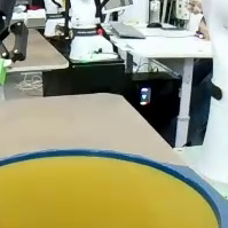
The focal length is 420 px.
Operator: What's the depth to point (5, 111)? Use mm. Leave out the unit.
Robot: 780
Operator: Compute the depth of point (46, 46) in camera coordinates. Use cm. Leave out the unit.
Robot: 205.1
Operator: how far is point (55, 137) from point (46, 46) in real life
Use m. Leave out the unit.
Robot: 1.469
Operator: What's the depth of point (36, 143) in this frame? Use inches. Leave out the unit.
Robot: 24.9
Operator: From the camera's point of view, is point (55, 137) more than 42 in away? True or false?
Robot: False.
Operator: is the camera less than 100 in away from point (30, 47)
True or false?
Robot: True.
